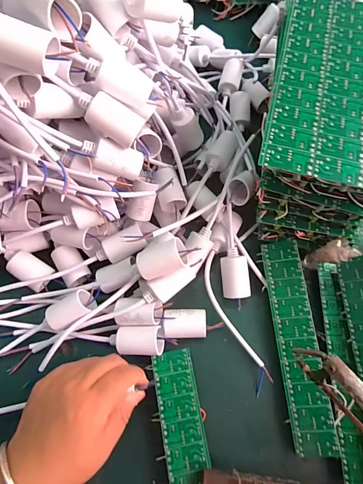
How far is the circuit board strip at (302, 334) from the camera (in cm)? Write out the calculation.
Endpoints: (277, 241), (319, 458)
True size ~ 22.4 cm
Apparent size = sqrt((319 - 277)**2 + (458 - 241)**2) = 221 px
Focal length ~ 320 px
Distance = focal length * true size / apparent size = 320 * 22.4 / 221 = 32.4 cm
